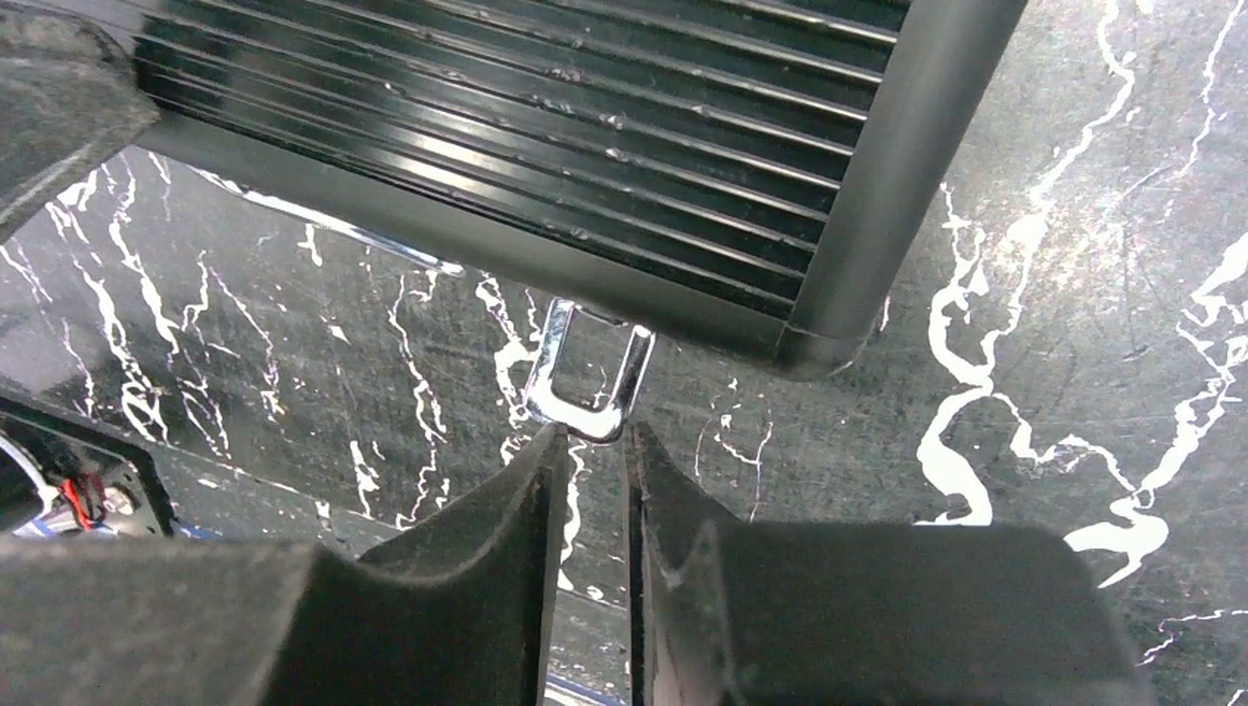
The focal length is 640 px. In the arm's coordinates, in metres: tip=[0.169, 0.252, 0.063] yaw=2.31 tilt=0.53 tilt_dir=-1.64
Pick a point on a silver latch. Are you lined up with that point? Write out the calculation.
Silver latch: pixel (595, 422)
Going straight down, the gripper lands at: (659, 344)
Error right in the image ~ -0.020 m
Error up in the image ~ -0.031 m
Image right, in the arm's axes = (cos(yaw), sin(yaw)) = (cos(2.31), sin(2.31)) = (-0.674, 0.739)
Image up, in the arm's axes = (-sin(yaw), cos(yaw)) = (-0.739, -0.674)
Move = error right * image right + error up * image up = -0.020 * (-0.674, 0.739) + (-0.031) * (-0.739, -0.674) = (0.036, 0.006) m
Goal = tip + move = (0.169, 0.252) + (0.036, 0.006) = (0.205, 0.258) m
Length of the move = sqrt(0.036**2 + 0.006**2) = 0.036 m
Lined up (within 0.02 m)? 0.036 >= 0.02, so no
